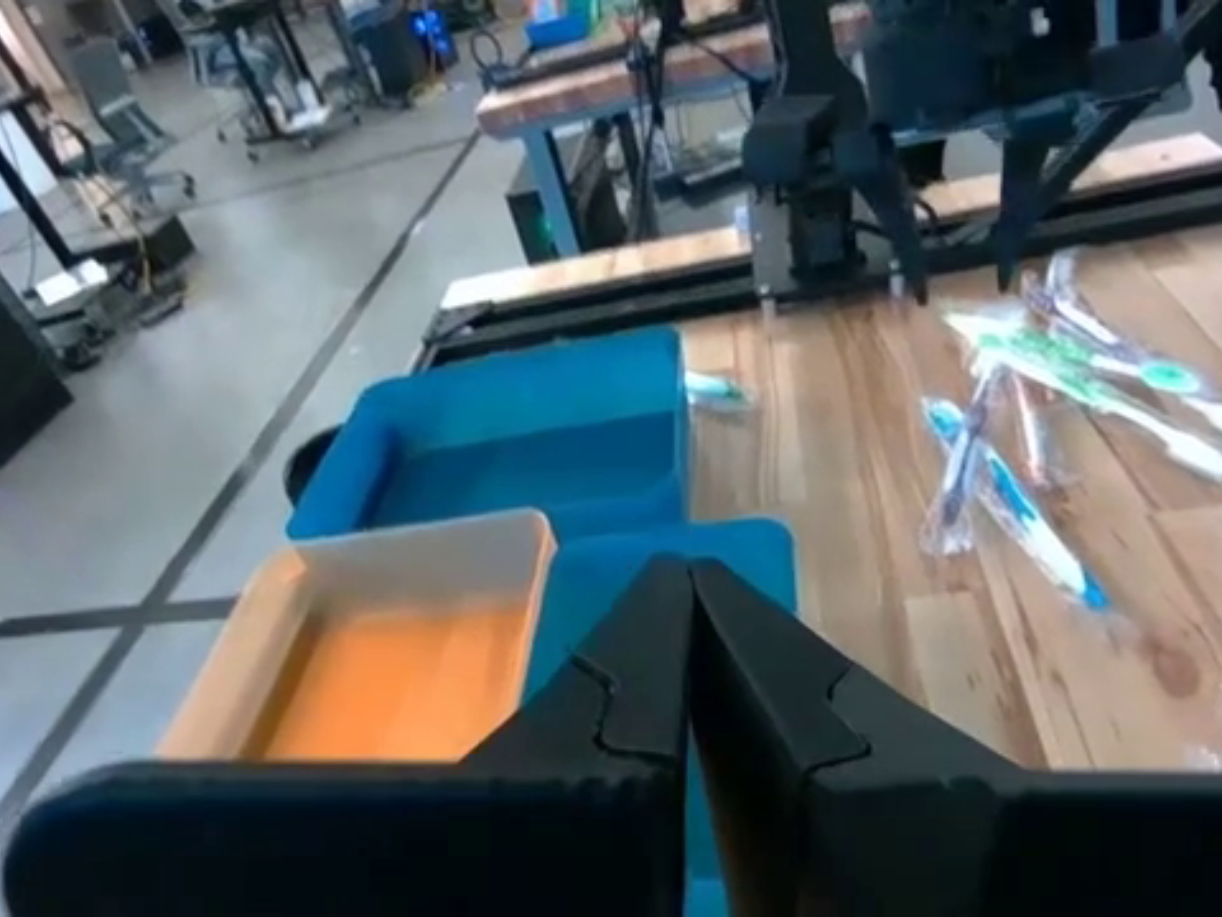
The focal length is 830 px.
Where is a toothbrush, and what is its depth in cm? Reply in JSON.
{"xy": [1009, 505], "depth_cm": 47.0}
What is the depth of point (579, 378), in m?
0.636
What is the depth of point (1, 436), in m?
3.157
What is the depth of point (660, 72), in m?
1.723
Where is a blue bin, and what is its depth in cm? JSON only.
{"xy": [546, 429], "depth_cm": 65.9}
